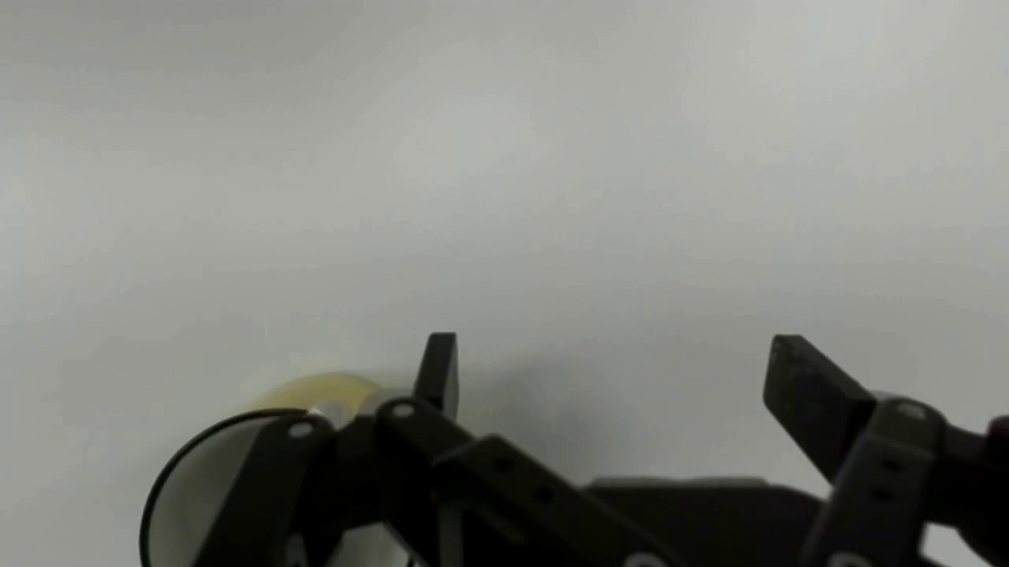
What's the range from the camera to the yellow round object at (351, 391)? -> 269mm
